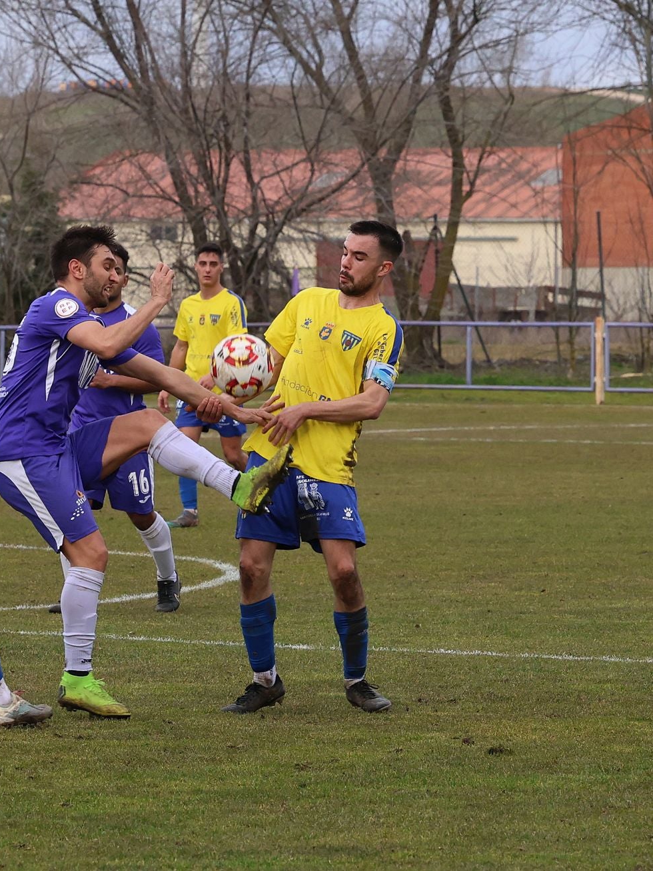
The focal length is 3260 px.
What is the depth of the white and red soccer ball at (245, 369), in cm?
1536.7
